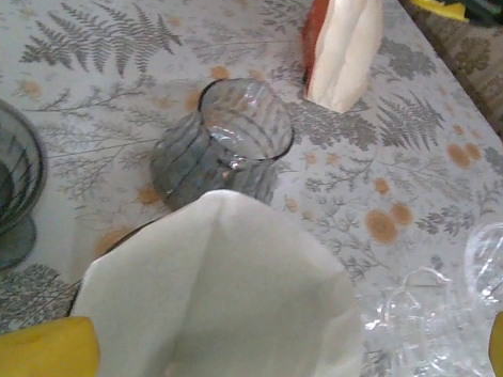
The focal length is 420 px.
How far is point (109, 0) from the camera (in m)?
0.436
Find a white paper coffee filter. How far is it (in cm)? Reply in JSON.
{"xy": [223, 313], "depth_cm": 18.5}
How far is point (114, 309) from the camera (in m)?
0.139
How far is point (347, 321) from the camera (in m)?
0.162
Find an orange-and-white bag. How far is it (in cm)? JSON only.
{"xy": [342, 30], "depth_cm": 45.3}
